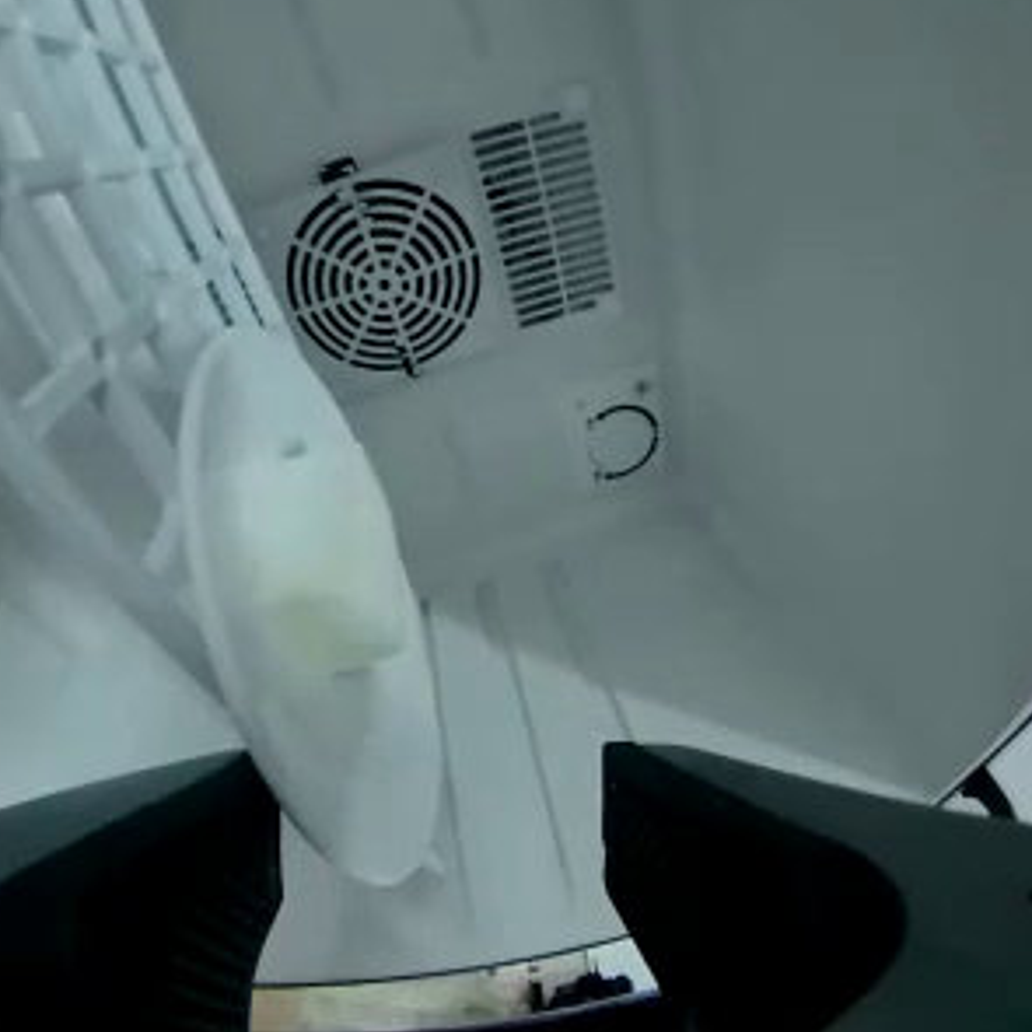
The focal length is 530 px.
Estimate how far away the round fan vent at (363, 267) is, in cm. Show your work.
Real size ≈ 9.2 cm
Endpoints: (293, 244), (479, 306)
Size in the image = √((479 - 293)² + (306 - 244)²) = 196 px
Depth = focal length × real size / size in the image = 530 × 9.2 / 196 = 24.9 cm
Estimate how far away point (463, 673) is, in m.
0.285
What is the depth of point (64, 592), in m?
0.291
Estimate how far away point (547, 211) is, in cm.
22.9
